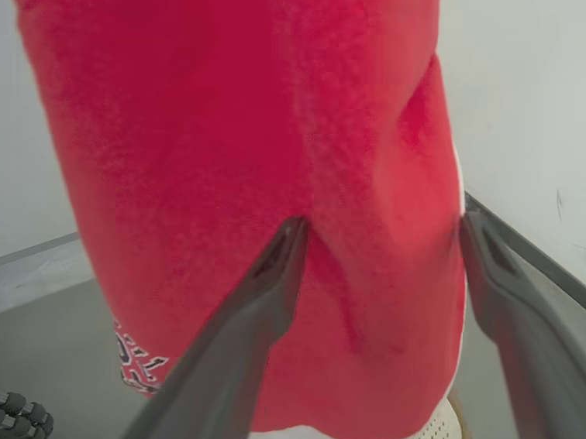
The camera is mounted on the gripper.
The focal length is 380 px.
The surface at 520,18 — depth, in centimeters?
It's 59.0 centimeters away.
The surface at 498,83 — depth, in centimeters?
It's 66.7 centimeters away.
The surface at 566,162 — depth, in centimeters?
It's 60.8 centimeters away.
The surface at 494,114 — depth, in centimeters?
It's 69.5 centimeters away.
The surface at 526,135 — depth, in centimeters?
It's 65.3 centimeters away.
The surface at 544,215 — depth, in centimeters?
It's 69.2 centimeters away.
